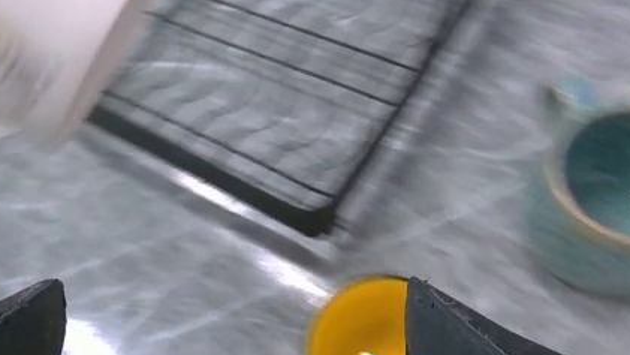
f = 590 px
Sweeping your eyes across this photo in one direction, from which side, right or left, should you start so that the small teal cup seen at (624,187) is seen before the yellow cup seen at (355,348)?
right

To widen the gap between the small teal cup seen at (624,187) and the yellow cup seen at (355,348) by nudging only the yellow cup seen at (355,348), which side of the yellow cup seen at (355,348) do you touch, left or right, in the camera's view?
right

